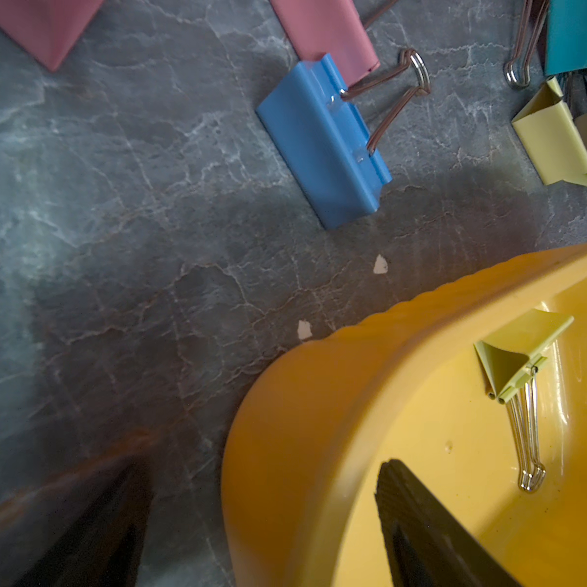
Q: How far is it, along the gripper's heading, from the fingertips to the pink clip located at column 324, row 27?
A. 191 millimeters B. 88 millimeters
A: B.
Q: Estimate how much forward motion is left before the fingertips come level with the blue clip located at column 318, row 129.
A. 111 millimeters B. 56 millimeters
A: B.
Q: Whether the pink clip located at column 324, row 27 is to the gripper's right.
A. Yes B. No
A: A.
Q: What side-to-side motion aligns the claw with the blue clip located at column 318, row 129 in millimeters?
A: 18 millimeters right
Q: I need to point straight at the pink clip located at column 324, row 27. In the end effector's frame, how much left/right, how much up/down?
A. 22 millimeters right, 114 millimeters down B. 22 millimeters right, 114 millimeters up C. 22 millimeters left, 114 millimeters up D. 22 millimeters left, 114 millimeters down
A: B.
